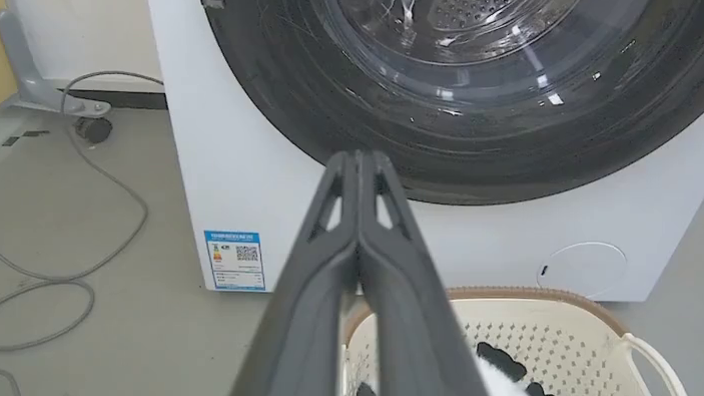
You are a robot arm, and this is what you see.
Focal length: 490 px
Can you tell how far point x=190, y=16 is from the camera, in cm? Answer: 43.7 cm
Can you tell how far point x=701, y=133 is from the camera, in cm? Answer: 50.0 cm
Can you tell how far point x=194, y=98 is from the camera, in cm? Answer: 49.6 cm
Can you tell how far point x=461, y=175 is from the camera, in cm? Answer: 50.3 cm
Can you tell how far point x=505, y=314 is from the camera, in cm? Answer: 55.3 cm
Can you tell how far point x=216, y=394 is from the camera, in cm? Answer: 61.7 cm
